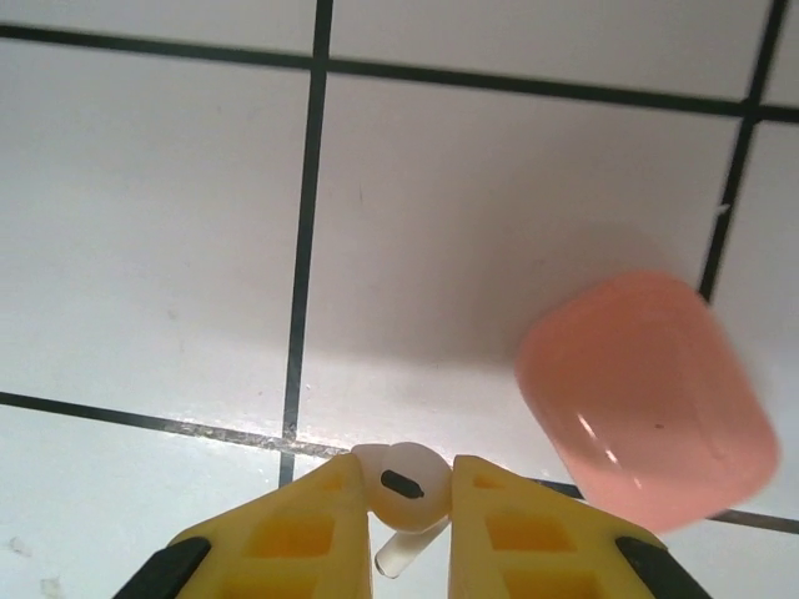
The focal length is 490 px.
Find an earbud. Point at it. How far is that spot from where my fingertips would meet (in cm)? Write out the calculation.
Where the fingertips would meet: at (410, 486), depth ≈ 9.3 cm
Earbud: at (397, 478), depth ≈ 8.2 cm
Forward = object depth - fingertip depth = 8.2 - 9.3 = -1.1 cm
Right of the fingertips ≈ -0.2 cm
Down from the fingertips ≈ -0.6 cm
Total distance = √(forward² + right² + down²) = √((-1.1)² + (-0.2)² + (-0.6)²) = 1.3 cm
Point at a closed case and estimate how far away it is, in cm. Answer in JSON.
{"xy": [646, 398], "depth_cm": 10.5}
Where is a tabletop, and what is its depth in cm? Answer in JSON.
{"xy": [151, 187], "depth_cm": 12.7}
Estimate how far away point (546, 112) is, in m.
0.114
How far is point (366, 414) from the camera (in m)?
0.134
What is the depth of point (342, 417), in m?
0.135
